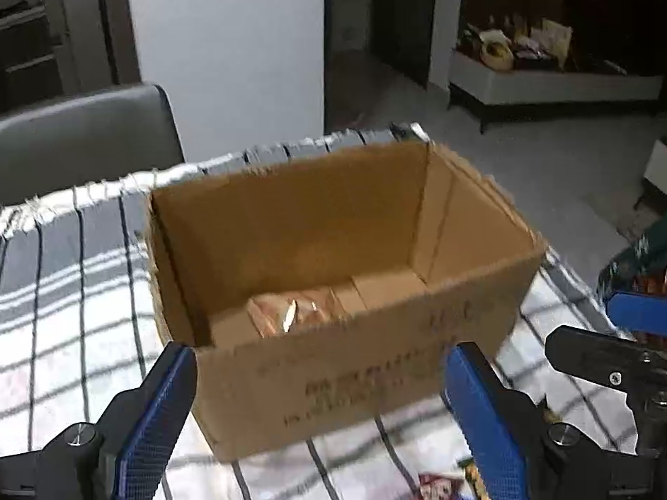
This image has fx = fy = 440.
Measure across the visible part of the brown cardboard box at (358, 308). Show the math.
Physical span: about 19.6 cm
Edge pixels: (317, 158), (386, 410)
Apparent span = sqrt((386 - 317)^2 + (410 - 158)^2) = 261 px
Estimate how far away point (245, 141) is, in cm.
147.6
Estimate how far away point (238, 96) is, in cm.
136.1
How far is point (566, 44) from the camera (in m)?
2.13
